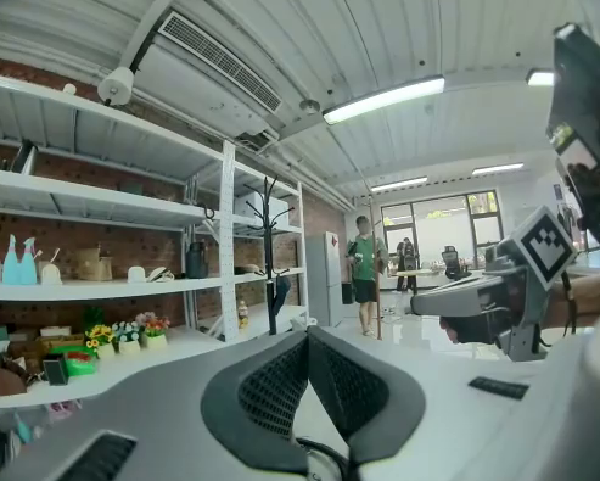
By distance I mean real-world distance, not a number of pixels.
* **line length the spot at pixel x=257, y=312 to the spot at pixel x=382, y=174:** 11.1 feet
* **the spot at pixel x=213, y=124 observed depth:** 5.4 feet
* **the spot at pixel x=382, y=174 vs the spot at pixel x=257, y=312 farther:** The spot at pixel x=382, y=174
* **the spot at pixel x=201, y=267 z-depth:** 3.4 feet
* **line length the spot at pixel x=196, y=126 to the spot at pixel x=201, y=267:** 4.7 feet
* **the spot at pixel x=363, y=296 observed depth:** 7.8 feet
